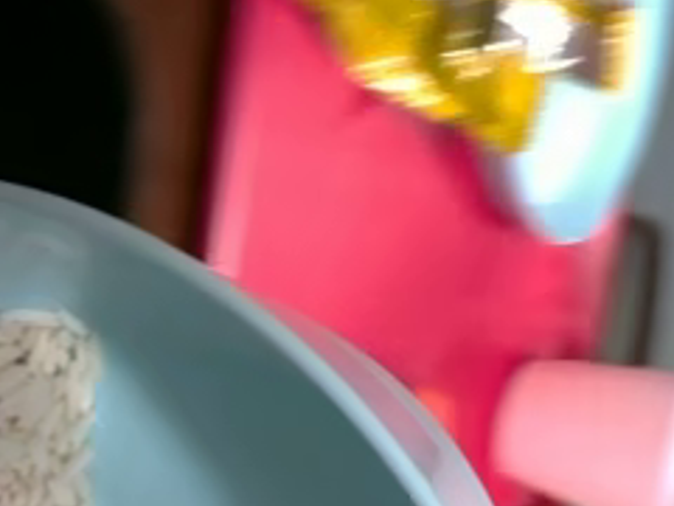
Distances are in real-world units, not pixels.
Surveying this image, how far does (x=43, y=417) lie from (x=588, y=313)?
402mm

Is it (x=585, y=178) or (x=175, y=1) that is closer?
(x=175, y=1)

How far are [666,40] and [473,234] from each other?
0.235 m

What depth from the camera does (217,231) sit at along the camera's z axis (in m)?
0.236

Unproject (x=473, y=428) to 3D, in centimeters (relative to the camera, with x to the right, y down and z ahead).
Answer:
(5.8, 7.5, 38.5)

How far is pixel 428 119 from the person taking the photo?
310mm

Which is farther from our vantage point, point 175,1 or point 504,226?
point 504,226

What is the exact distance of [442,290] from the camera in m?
0.341

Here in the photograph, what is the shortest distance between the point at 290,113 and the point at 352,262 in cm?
5.5

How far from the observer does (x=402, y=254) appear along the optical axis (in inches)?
12.30

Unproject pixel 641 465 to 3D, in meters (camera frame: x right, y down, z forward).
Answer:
(0.122, 0.086, 0.350)

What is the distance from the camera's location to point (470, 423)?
0.381 metres

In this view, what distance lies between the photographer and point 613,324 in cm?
52.7

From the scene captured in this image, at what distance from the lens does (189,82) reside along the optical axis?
0.728 ft

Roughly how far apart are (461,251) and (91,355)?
0.253m

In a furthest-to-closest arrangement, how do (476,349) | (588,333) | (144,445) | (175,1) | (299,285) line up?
(588,333) → (476,349) → (299,285) → (175,1) → (144,445)

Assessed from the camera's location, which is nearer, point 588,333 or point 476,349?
point 476,349

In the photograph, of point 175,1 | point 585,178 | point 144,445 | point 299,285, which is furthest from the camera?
point 585,178

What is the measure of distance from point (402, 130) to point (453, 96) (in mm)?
32

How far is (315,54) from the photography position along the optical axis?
0.256 meters

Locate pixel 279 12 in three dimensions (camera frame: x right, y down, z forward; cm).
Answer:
(-1.2, -5.9, 24.1)

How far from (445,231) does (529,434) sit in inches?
4.27

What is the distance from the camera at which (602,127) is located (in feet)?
1.399
